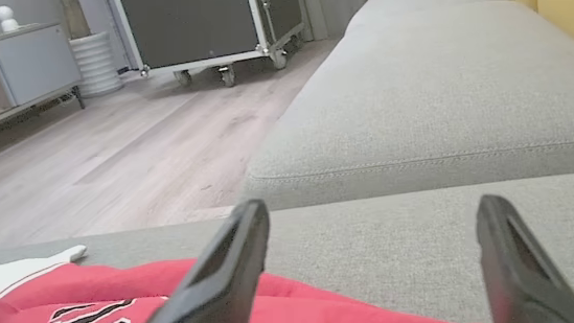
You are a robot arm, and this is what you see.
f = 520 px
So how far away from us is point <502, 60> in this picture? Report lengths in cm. 79.9 centimeters
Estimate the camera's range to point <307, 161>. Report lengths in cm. 64.5 centimeters
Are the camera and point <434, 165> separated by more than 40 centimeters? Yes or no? yes
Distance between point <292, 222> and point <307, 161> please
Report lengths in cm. 21.6 centimeters
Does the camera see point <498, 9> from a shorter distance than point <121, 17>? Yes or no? yes
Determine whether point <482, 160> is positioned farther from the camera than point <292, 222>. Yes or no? yes
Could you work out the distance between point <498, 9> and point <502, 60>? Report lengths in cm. 55.9 centimeters
